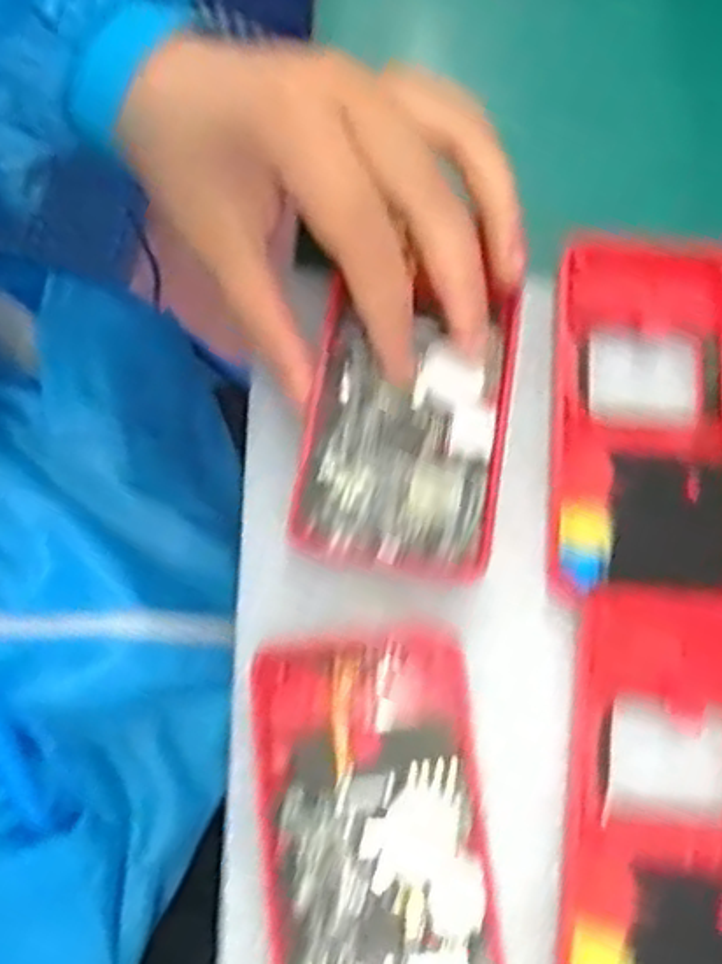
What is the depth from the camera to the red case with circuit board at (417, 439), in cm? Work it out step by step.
Opposite edges: (420, 299), (384, 569)
True size across the view: about 8.4 cm
Apparent size = sqrt((420 - 384)^2 + (569 - 299)^2) = 272 px
Focal length: about 1040 px
Distance = focal length * true size / apparent size = 1040 * 8.4 / 272 = 32.1 cm
